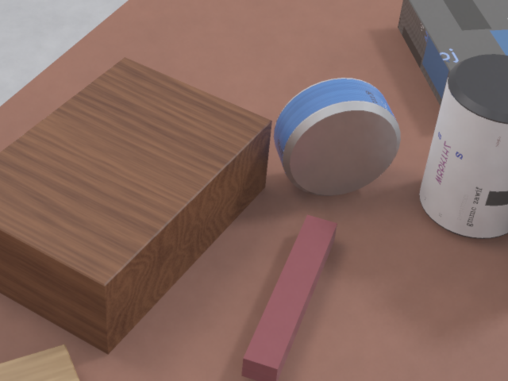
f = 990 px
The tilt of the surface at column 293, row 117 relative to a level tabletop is 55 deg.
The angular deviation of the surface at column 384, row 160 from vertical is 0 deg.
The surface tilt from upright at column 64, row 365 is 90 deg.
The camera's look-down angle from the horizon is 42 deg.
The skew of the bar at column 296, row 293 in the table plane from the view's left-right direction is 71 deg.
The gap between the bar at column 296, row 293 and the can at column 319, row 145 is 1.2 inches.
